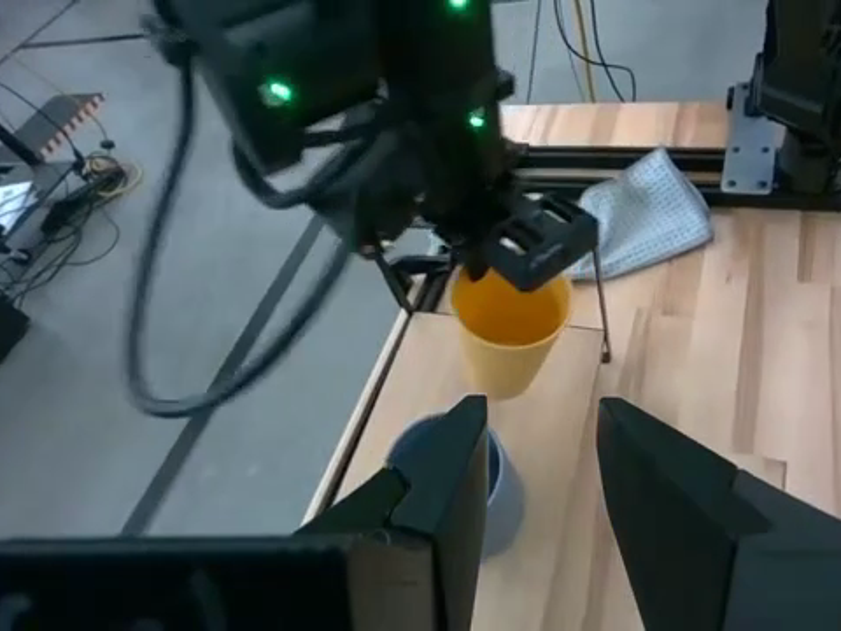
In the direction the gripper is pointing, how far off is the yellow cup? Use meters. 0.276 m
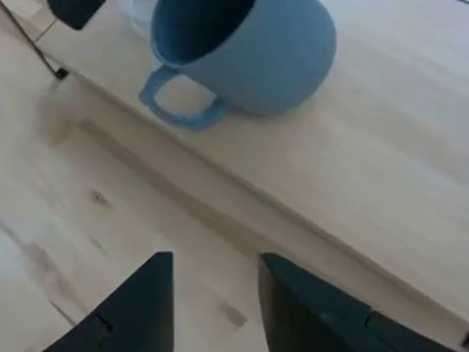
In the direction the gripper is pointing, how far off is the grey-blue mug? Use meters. 0.152 m
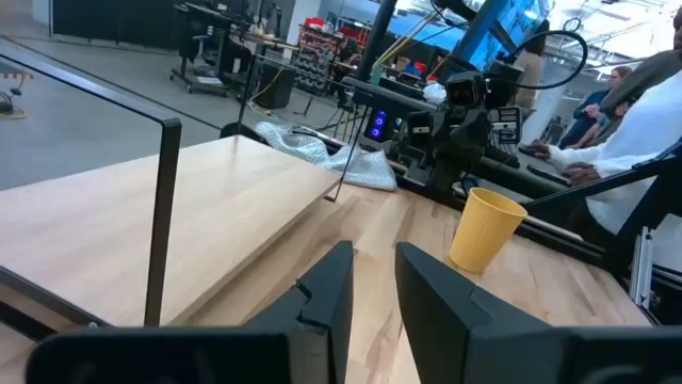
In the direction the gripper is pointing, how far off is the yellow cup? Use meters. 0.313 m
